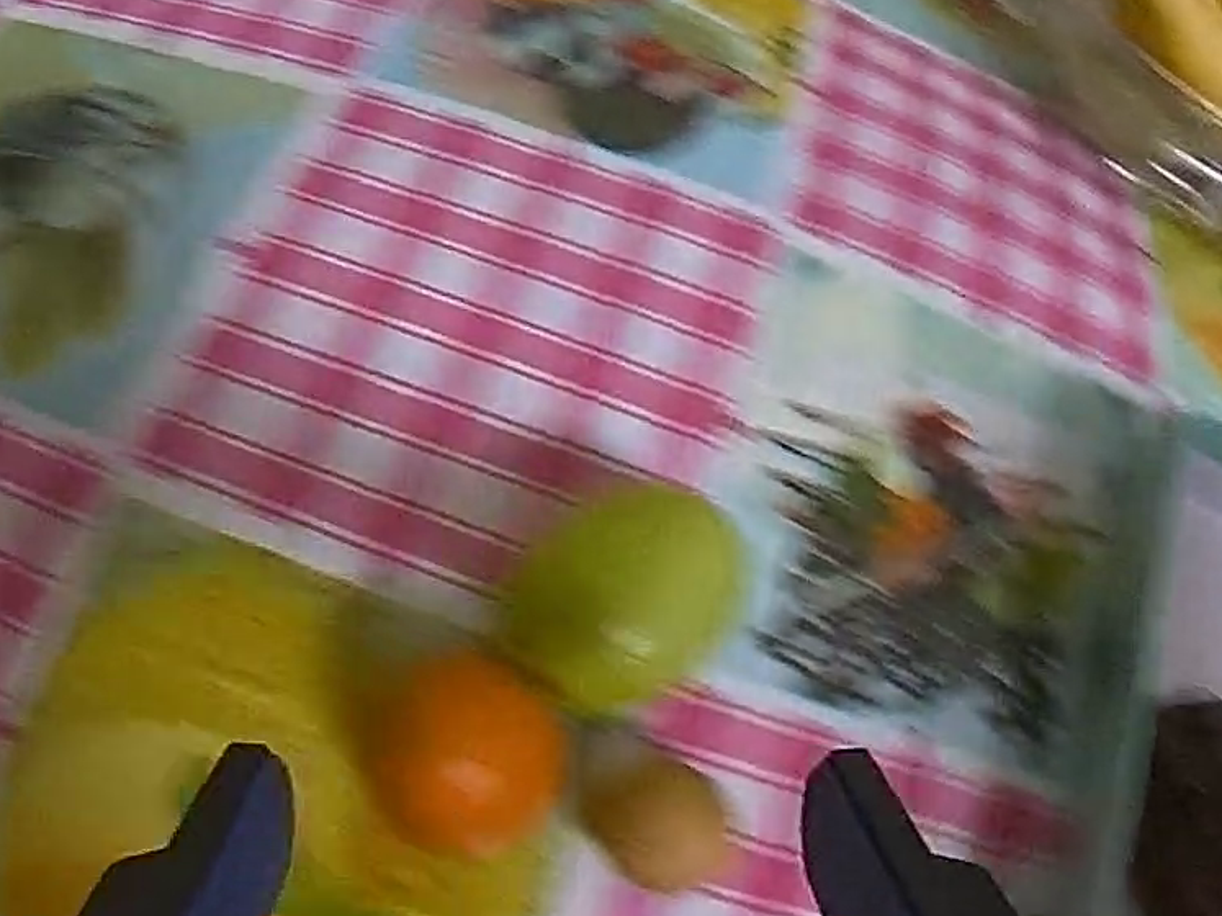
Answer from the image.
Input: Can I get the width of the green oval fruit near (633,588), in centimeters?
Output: Around 4.6 centimeters
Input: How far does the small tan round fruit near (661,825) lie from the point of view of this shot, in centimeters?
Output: Around 17.1 centimeters
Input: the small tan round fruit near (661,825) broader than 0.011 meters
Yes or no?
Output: Yes
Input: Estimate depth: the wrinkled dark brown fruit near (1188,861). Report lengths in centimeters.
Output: Around 17.4 centimeters
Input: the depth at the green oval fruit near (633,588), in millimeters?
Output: Around 174 millimeters
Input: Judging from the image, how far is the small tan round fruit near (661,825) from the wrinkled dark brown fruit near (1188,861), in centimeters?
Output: Around 12.0 centimeters
